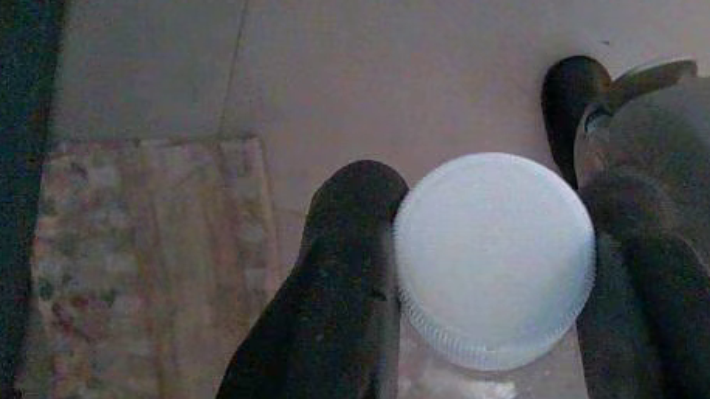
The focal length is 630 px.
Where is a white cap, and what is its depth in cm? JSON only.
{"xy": [492, 232], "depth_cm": 8.5}
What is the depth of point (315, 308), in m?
0.065
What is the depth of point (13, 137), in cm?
64.0
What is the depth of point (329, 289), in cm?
6.8
